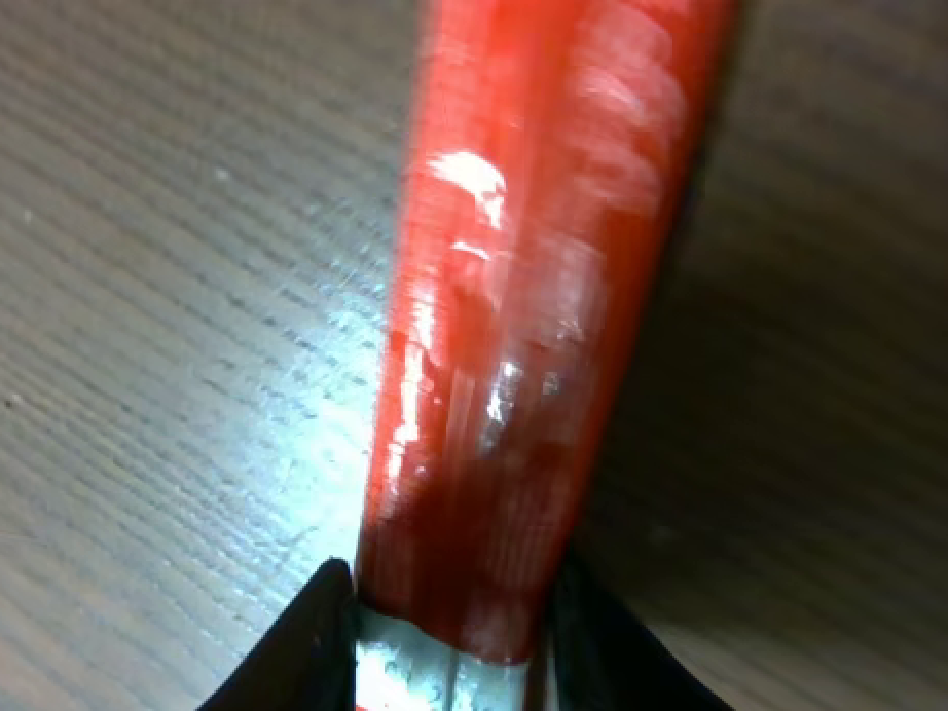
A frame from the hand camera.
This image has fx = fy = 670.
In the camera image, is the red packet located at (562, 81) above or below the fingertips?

above

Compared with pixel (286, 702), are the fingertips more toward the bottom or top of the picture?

top

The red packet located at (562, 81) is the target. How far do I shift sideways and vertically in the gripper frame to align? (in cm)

1.4 right, 6.9 up

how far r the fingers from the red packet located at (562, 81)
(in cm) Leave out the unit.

7.1

